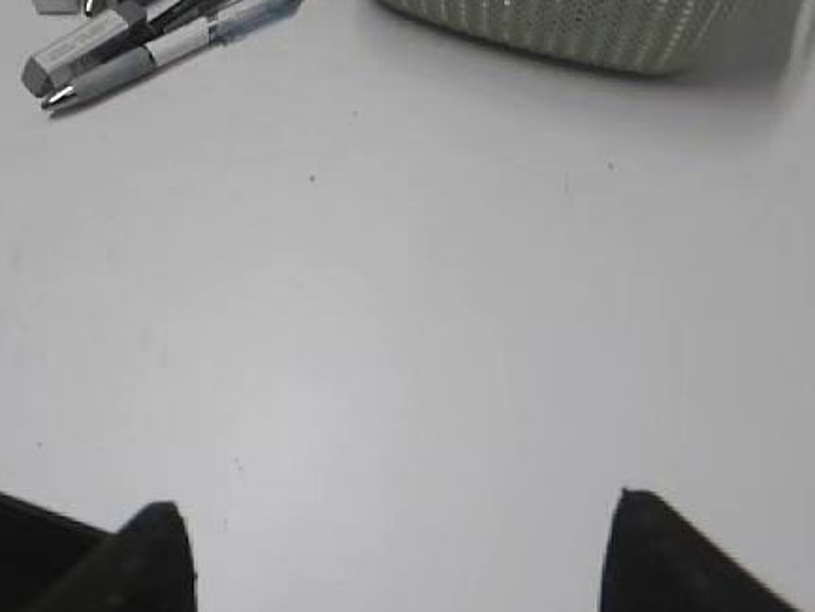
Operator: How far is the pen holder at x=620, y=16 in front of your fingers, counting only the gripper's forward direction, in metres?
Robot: 0.330 m
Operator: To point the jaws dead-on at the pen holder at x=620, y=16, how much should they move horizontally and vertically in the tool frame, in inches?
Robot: right 4.0 in and up 2.0 in
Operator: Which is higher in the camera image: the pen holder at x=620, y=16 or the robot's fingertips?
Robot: the pen holder at x=620, y=16
